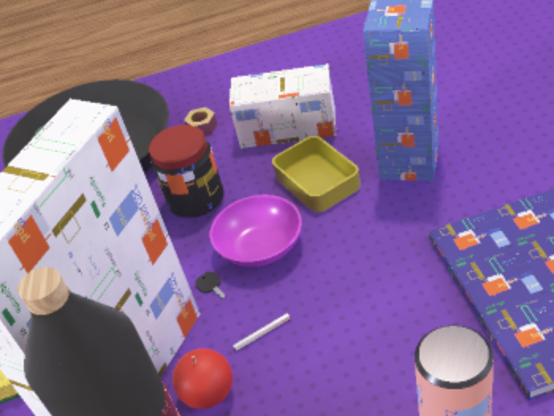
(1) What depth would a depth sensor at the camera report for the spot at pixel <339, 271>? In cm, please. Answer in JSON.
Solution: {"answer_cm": 92}
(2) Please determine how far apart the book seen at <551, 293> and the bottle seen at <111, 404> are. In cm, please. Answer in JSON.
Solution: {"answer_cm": 48}
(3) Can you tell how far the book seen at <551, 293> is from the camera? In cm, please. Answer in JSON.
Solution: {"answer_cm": 83}
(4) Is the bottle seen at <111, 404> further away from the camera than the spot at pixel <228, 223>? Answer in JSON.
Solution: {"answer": false}
